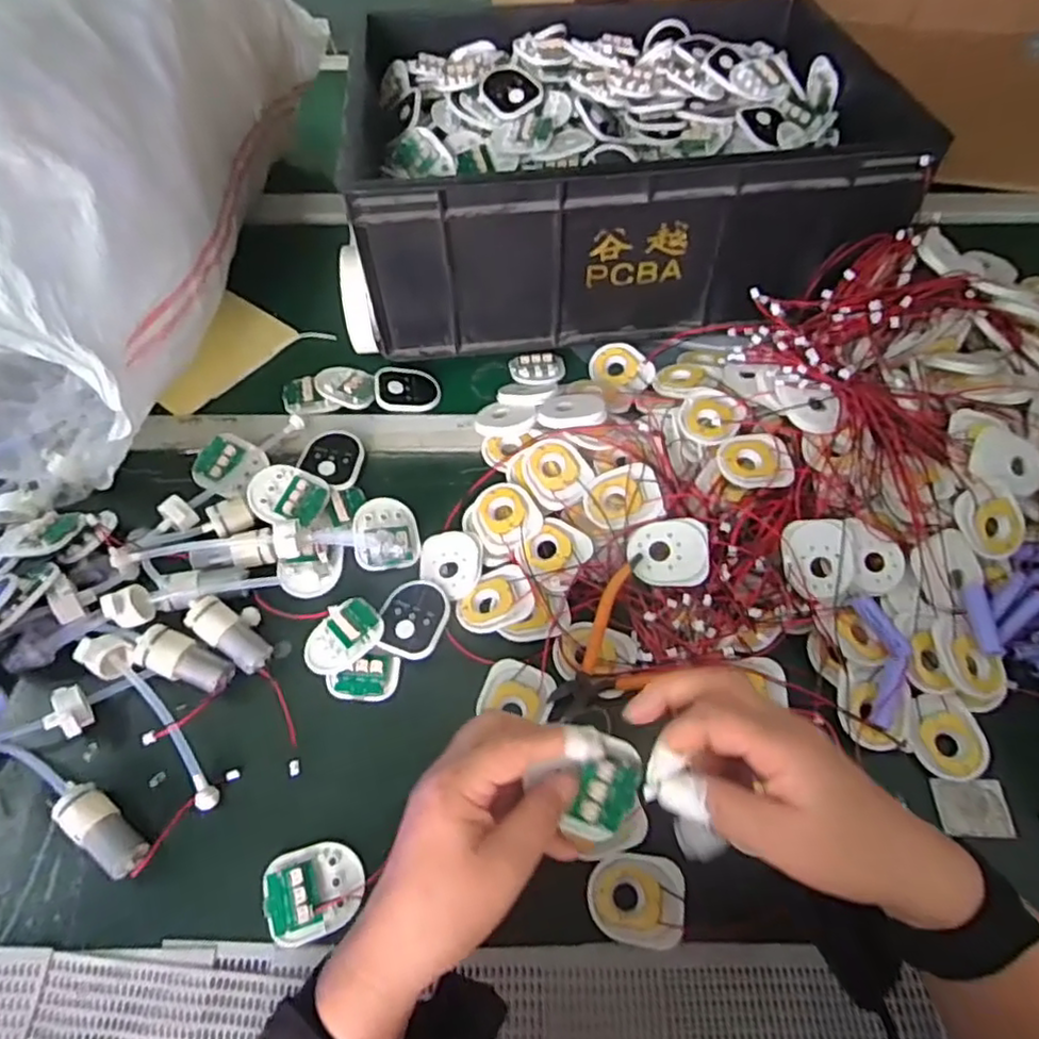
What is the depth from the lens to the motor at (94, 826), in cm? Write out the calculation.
Edge pixels: (64, 793), (137, 867)
Real span across the line of sight ≈ 6.5 cm
Span in pixels = √((137 − 64)² + (867 − 793)²) = 104 px
Focal length ≈ 680 px
Distance = focal length × real span / span in pixels = 680 × 6.5 / 104 = 42.5 cm
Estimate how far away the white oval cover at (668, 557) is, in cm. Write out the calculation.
Edge pixels: (626, 552), (710, 552)
Real span across the line of sight ≈ 6.2 cm
Span in pixels = 710 − 626 = 84 px
Distance = focal length × real span / span in pixels = 680 × 6.2 / 84 = 50.2 cm
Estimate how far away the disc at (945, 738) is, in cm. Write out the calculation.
Edge pixels: (950, 696), (950, 780)
Real span across the line of sight ≈ 5.8 cm
Span in pixels = 780 − 696 = 84 px
Distance = focal length × real span / span in pixels = 680 × 5.8 / 84 = 47.0 cm
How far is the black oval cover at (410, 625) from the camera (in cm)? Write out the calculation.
Edge pixels: (414, 580), (414, 661)
Real span across the line of sight ≈ 5.9 cm
Span in pixels = 661 − 580 = 81 px
Distance = focal length × real span / span in pixels = 680 × 5.9 / 81 = 49.5 cm
